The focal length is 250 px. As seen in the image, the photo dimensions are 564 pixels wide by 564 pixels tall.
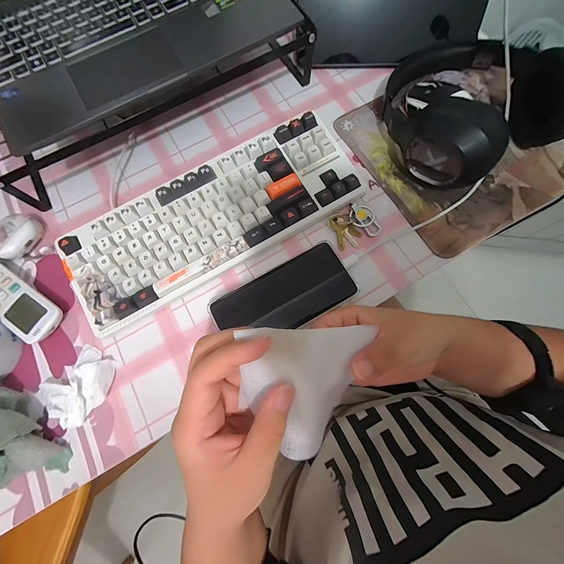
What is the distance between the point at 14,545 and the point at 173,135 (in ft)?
2.715

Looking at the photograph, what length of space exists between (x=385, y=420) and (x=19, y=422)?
40.2 cm

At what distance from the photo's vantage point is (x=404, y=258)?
12.16 inches

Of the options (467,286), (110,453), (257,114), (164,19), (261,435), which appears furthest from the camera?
(467,286)

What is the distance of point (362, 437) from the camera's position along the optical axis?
31.9 centimetres

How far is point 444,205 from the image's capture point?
1.054ft

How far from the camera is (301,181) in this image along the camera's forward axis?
0.314 meters

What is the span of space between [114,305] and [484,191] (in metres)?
0.466

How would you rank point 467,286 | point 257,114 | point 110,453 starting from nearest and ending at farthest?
1. point 110,453
2. point 257,114
3. point 467,286

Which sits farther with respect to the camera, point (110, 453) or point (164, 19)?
point (164, 19)

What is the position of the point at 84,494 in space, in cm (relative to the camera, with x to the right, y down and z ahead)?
(-41.7, 44.8, 53.6)

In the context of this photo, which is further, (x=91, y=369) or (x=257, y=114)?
(x=257, y=114)

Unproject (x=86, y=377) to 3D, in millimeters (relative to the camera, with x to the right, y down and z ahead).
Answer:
(-214, 105, 278)

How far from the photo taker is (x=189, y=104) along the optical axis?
38.3cm

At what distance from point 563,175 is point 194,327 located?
489 mm

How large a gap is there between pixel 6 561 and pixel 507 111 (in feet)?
3.725

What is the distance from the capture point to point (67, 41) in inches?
11.63

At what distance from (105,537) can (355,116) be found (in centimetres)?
129.5

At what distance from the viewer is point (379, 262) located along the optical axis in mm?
310

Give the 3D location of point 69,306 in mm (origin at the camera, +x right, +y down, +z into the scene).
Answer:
(-257, 29, 309)

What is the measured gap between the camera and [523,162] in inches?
12.74

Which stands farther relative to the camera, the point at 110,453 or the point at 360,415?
the point at 360,415

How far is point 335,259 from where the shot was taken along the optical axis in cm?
30.1
